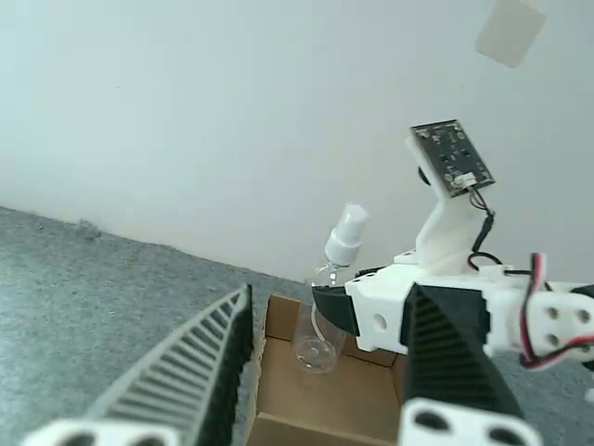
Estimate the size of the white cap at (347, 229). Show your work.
Physical size ~ 4.6 cm
Endpoints: (336, 264), (356, 204)
Size in the image = sqrt((356 - 336)**2 + (264 - 204)**2) = 63 px
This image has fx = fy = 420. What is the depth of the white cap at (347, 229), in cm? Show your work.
Distance from the camera = focal length * physical size / size in the image = 420 * 4.6 / 63 = 30.7 cm
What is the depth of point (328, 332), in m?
0.33
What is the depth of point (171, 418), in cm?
7.9
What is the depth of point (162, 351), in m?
0.10
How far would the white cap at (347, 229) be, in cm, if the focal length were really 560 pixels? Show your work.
Distance from the camera = focal length * physical size / size in the image = 560 * 4.6 / 63 = 40.9 cm
